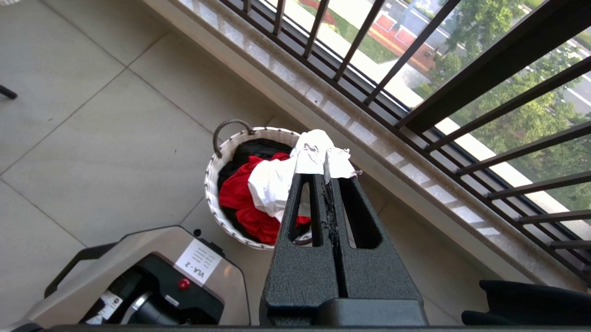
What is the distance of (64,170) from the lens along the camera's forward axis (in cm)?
93.3

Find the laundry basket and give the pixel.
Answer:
[213,175]

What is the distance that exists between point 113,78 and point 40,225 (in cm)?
51.6

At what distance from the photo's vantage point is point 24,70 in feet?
3.21

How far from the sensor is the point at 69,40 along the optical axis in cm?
101.5

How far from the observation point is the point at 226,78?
1.05m

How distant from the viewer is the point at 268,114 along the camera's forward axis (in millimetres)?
1044

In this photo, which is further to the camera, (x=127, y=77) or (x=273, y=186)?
(x=127, y=77)

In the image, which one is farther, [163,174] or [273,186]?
[163,174]

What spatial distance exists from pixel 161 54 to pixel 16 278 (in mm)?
820

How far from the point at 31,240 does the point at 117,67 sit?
607mm

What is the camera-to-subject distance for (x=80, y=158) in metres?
0.94

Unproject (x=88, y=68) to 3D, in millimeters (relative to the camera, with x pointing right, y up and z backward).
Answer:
(-702, 342, -1003)

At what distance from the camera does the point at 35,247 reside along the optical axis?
88.4 centimetres

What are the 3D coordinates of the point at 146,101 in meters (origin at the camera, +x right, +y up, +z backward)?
(-0.502, 0.225, -1.001)

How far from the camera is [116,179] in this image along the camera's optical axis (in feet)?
3.09

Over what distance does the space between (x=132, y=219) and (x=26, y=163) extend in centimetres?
38.0

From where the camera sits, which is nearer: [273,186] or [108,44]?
[273,186]
